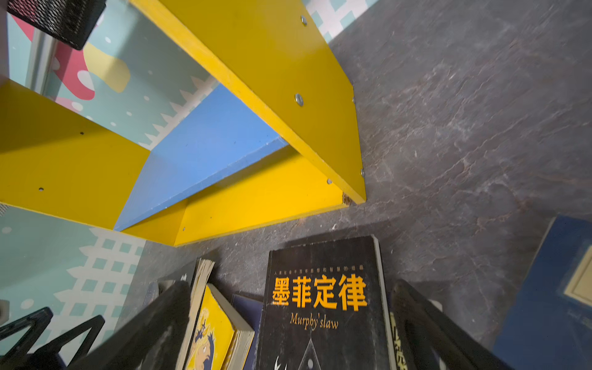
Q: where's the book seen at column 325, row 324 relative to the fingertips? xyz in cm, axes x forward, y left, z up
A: [10.0, -3.4, -7.9]
